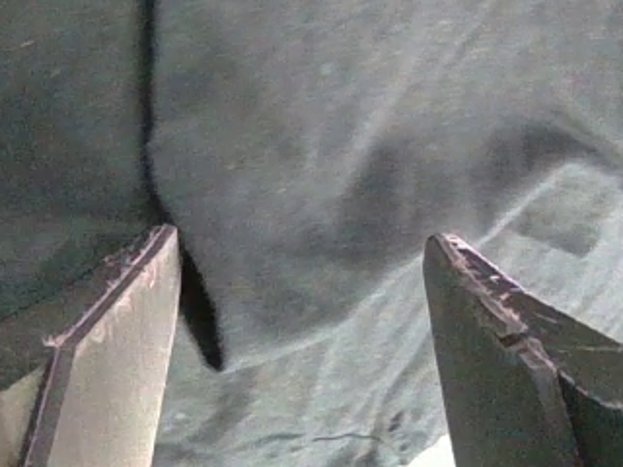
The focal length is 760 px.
Input: Give the depth of the spot at <454, 94> relative to the camera.
Output: 20.2 cm, roughly.
Input: Distance from camera to the spot at <73, 209>: does it exceed 20 cm?
Output: Nope
Input: How far back from the lens is the spot at <602, 458>?
Output: About 6.5 cm from the camera.
Input: From this vantage point, how far off is the spot at <359, 337>?
Output: Close to 24.5 cm.
Input: how far past the spot at <501, 415> is the spot at <166, 197>, depth-wise
Output: About 5.3 cm.
Input: What distance separates the spot at <604, 69> from the camera?
Output: Somewhere near 23.3 cm.
Input: Work out how far the spot at <602, 458> is from the spot at <454, 94>.
Output: Somewhere around 14.9 cm.
